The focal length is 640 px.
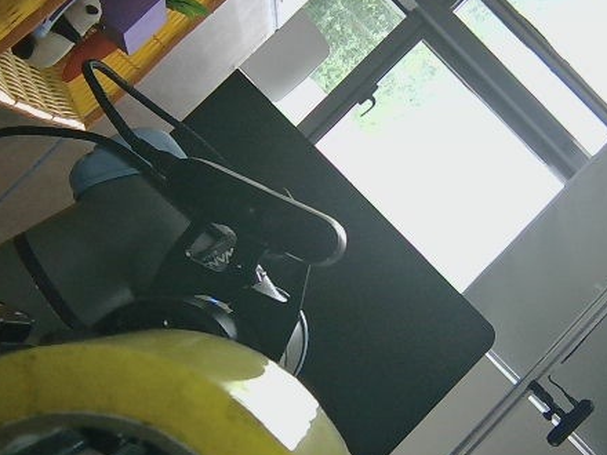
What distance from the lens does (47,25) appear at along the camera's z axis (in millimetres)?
574

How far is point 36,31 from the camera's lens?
56.9 centimetres

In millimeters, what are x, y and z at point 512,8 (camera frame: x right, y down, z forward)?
(455, -477, 1361)

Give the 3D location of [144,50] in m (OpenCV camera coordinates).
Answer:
(-0.194, -0.217, 0.796)

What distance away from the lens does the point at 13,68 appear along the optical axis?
2.105 feet

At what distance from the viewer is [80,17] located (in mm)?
601

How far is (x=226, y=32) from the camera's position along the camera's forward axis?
3.747ft

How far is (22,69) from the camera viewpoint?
0.669 m

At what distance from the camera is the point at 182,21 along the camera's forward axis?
797 mm

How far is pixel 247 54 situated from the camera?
1.355 metres

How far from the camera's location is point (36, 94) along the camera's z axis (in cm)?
67.7

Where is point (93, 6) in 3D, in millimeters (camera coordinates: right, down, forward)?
(-193, -204, 602)
